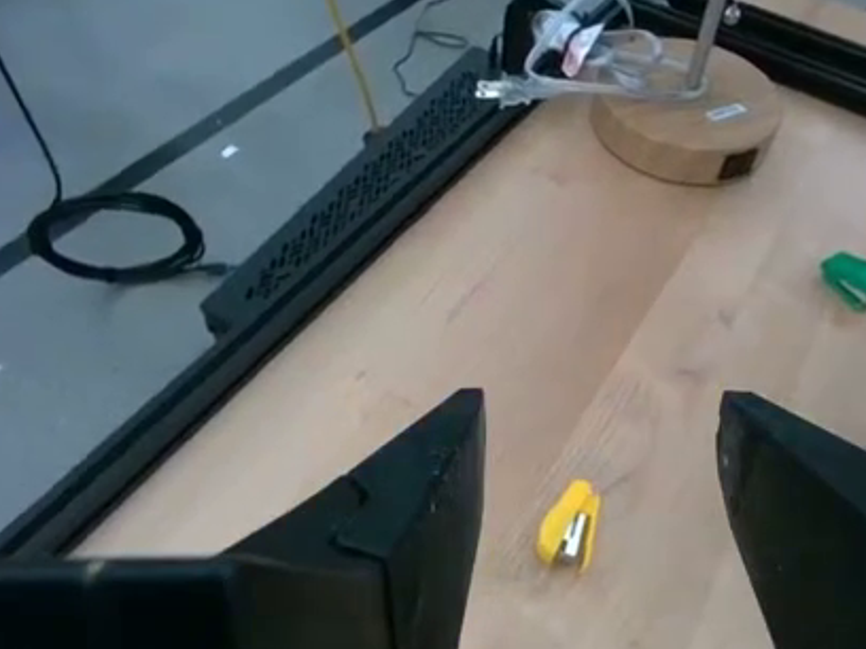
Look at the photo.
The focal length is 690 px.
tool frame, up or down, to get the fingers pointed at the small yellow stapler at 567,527 Down
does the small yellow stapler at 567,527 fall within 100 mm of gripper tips No
